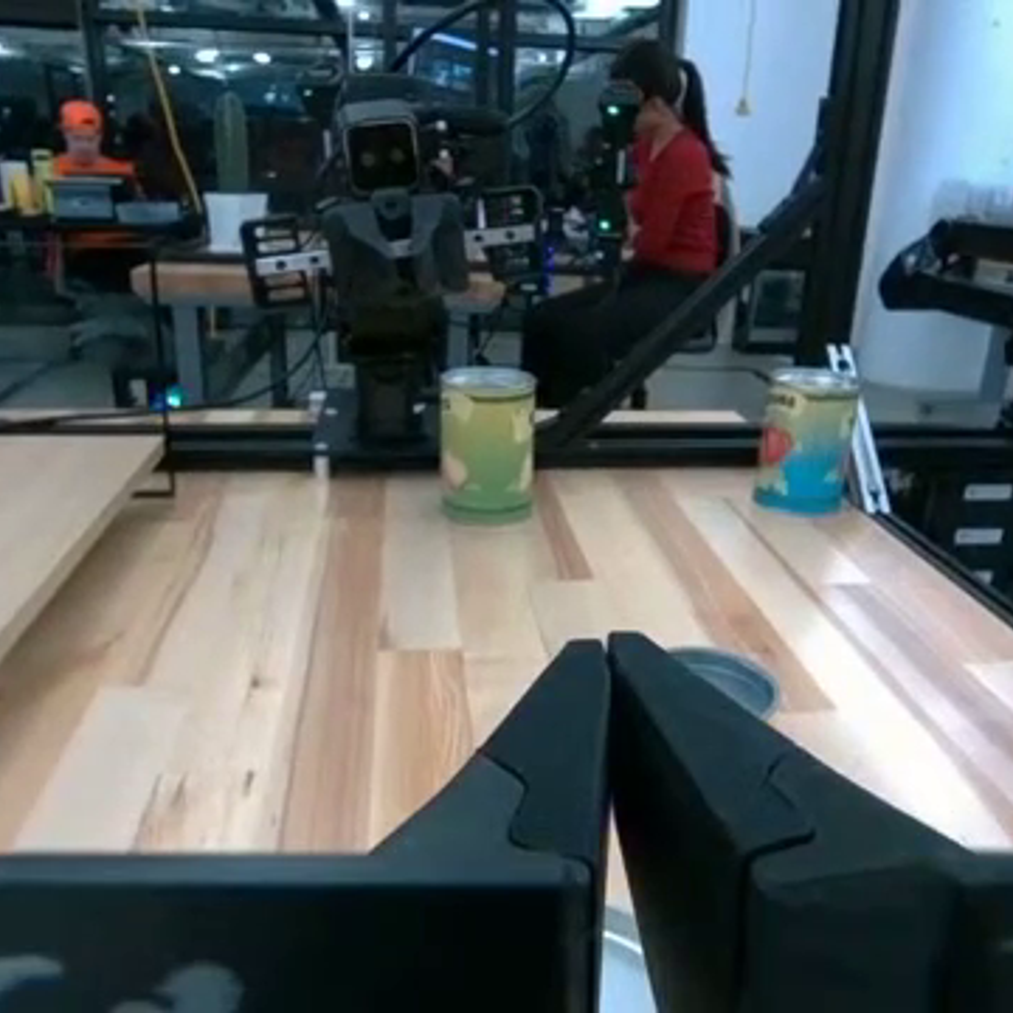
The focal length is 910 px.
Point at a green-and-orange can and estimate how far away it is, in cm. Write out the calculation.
Location: (488, 395)
Endpoints: (486, 370), (486, 521)
Size in the image = 521 - 370 = 151 px
Actual size ≈ 10.7 cm
Distance from the camera = focal length · actual size / size in the image = 910 · 10.7 / 151 = 64.5 cm
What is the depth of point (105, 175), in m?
3.200
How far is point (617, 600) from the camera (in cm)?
54.2
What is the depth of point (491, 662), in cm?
47.1
